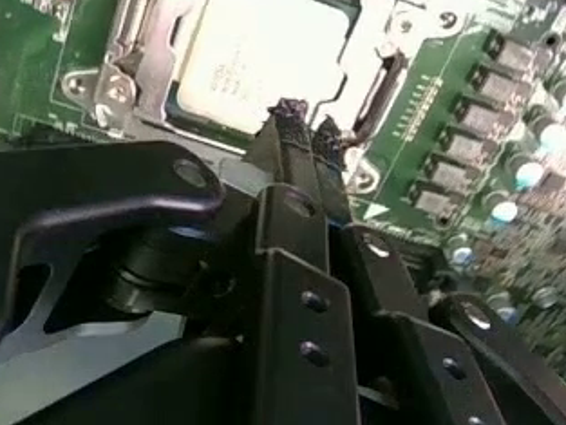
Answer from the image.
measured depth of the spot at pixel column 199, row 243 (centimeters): 11
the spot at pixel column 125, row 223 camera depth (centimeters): 10
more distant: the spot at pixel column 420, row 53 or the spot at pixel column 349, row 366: spot at pixel column 420, row 53
